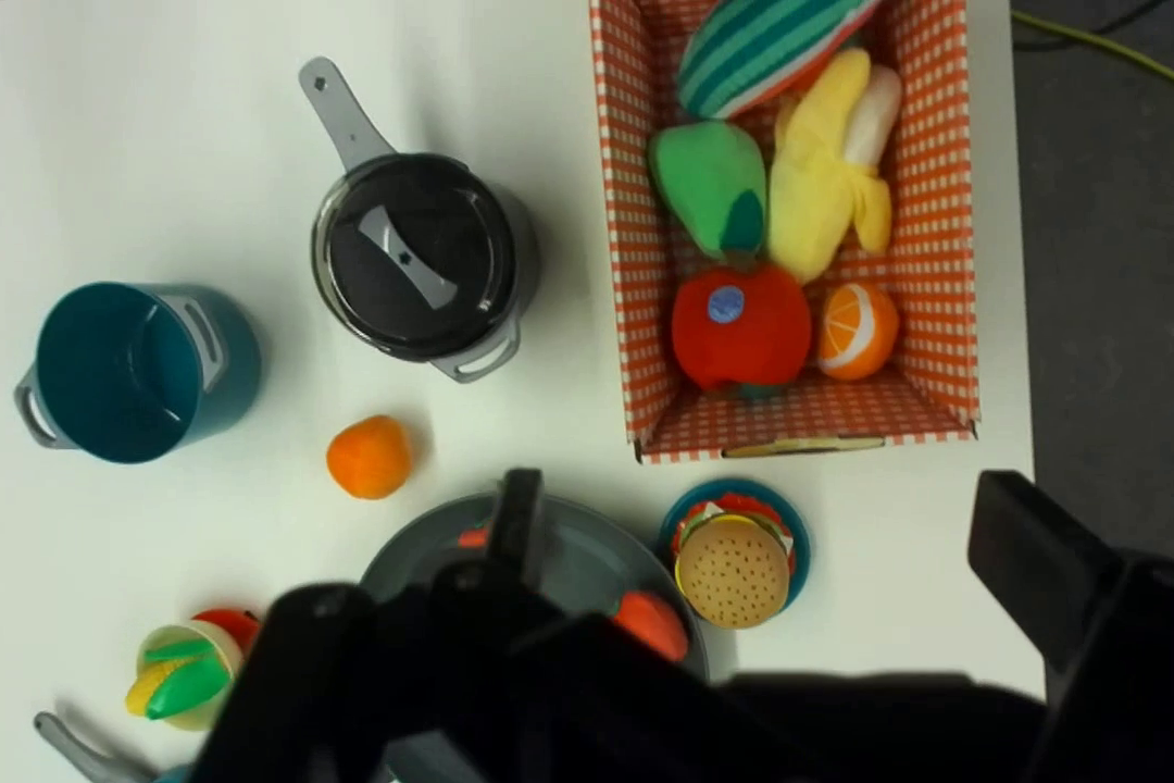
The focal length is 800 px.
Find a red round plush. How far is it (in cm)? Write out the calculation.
Pixel: (741, 327)
Endpoints: (669, 331), (812, 322)
Size in pixels = √((812 - 669)² + (331 - 322)²) = 143 px
Physical size ≈ 8.1 cm
Distance from the camera = focal length · physical size / size in pixels = 800 · 8.1 / 143 = 45.3 cm
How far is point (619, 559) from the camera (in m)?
0.546
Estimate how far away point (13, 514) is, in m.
0.617
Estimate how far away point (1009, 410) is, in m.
0.507
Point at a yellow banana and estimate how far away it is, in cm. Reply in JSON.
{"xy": [815, 173], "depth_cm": 43.2}
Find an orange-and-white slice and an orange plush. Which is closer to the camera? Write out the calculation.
Orange-and-white slice: at (858, 330), depth ≈ 45.8 cm
Orange plush: at (370, 458), depth ≈ 52.4 cm
Comparison: 45.8 < 52.4
Closer to the camera: orange-and-white slice
